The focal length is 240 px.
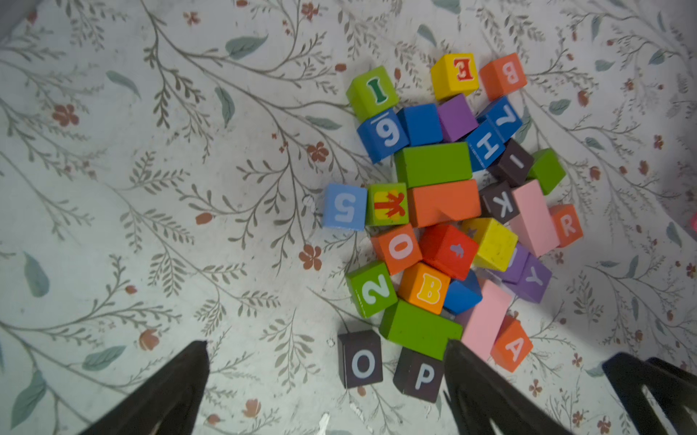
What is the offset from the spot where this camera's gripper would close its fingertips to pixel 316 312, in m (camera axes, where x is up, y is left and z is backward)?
(-0.017, 0.012, -0.086)

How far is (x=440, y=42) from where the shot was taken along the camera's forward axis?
0.220 m

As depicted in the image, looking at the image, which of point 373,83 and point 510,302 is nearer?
point 373,83

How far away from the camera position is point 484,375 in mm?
71

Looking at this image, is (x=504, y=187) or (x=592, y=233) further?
(x=592, y=233)

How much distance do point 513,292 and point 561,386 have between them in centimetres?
10.0

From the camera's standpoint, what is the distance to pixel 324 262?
0.608 ft

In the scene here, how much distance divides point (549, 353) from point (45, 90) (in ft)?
1.419

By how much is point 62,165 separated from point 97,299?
0.080 metres

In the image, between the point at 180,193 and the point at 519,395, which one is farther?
the point at 180,193

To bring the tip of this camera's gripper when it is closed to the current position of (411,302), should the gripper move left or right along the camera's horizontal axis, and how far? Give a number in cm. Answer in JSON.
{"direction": "right", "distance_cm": 5.9}

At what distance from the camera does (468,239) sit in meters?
0.180

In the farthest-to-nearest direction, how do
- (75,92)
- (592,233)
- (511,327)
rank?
(592,233) → (511,327) → (75,92)

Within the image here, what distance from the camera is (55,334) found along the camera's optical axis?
144 mm

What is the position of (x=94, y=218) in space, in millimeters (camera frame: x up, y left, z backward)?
(-2, 148, -152)

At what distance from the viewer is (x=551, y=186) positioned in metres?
0.219

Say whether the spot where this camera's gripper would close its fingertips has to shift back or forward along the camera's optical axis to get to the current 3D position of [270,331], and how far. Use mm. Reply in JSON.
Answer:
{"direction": "forward", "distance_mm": 79}

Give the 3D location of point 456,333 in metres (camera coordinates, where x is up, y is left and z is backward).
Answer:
(-0.086, -0.097, -0.188)

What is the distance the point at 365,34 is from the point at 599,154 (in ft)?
0.886

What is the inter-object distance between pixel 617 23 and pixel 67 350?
0.564 meters

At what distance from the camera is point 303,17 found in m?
0.191

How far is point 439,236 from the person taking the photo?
181 millimetres

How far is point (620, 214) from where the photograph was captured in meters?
0.256

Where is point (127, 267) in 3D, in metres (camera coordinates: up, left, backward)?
(-0.031, 0.129, -0.155)

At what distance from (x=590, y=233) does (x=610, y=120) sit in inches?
4.68

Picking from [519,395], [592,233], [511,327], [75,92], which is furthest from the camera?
[592,233]

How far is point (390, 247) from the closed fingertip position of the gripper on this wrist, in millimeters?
101
